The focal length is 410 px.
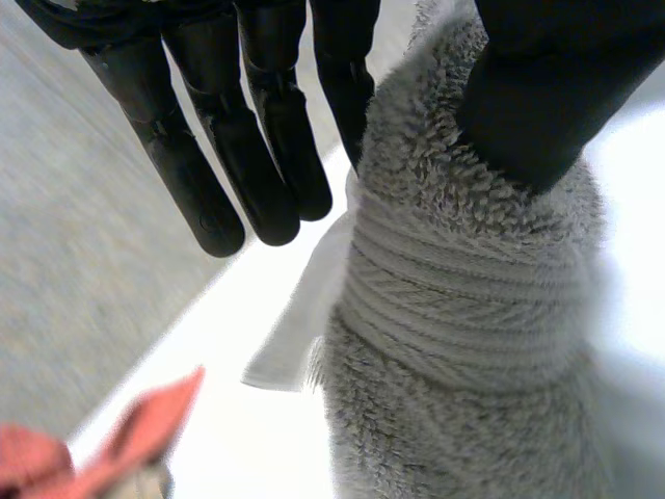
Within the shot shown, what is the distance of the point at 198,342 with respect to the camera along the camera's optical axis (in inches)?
20.14

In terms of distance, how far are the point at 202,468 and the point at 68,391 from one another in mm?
444

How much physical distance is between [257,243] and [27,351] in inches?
14.44

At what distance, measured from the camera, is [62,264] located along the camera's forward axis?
0.599 meters

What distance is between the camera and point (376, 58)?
817 millimetres

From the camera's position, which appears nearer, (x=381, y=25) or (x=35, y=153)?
(x=35, y=153)

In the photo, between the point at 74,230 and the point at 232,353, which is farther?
the point at 74,230

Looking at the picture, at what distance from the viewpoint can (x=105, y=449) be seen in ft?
1.305

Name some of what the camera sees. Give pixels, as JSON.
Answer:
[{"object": "white label", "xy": [302, 323]}, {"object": "towel", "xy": [457, 344]}]

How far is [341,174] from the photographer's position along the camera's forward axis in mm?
628

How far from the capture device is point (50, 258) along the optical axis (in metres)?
0.592

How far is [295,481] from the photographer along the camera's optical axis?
0.721 feet

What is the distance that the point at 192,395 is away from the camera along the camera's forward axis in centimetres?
38.7

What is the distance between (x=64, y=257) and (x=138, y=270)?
0.102 m

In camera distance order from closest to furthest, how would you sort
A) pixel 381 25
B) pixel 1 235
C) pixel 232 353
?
pixel 232 353 < pixel 1 235 < pixel 381 25

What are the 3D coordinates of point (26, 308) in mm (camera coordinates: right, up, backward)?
(-442, -80, -582)

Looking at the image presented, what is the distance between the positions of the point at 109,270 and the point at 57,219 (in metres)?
0.102

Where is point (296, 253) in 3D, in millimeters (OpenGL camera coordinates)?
(-44, 0, -490)
